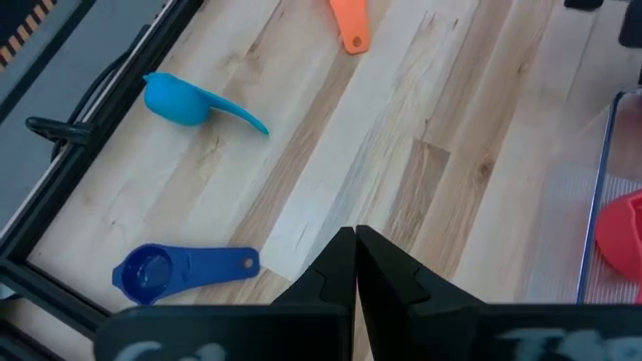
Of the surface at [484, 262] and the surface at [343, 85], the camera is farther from the surface at [343, 85].
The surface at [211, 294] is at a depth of 12 inches.
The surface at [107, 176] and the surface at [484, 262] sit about 16 inches from each other.
